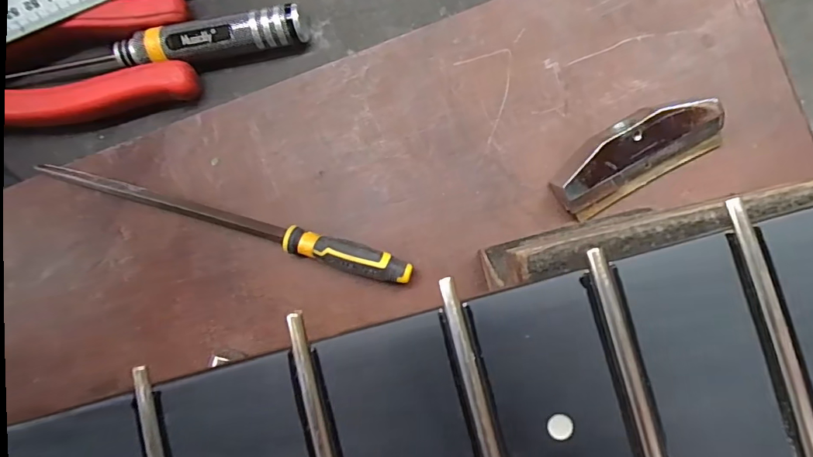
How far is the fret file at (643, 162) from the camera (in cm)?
17.5
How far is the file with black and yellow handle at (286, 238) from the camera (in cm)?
18.8
